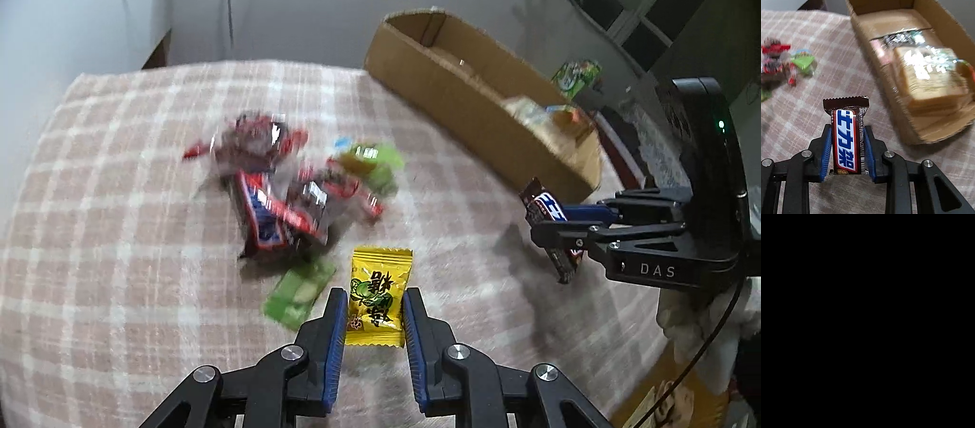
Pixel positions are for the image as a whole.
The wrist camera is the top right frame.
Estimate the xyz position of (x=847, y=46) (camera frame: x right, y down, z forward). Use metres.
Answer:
(-0.031, -0.101, 0.203)

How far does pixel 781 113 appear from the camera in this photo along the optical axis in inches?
6.76

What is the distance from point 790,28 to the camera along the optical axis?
0.214 m

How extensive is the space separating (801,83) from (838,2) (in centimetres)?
66.6

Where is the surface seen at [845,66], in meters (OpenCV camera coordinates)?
(-0.034, -0.062, 0.194)

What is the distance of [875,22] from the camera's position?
21.1 cm

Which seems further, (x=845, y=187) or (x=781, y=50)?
(x=781, y=50)

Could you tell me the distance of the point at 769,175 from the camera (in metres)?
0.049

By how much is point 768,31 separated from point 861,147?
342 millimetres

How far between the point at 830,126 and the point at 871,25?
19.6 cm

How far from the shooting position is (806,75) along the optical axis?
188 mm

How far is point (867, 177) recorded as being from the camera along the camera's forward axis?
0.155 m

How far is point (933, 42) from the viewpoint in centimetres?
20.8

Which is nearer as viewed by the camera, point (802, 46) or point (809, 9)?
point (802, 46)

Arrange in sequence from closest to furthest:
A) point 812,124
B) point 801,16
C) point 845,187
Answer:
point 845,187
point 812,124
point 801,16

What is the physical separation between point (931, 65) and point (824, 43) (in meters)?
0.179

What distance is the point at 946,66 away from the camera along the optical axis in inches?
5.99
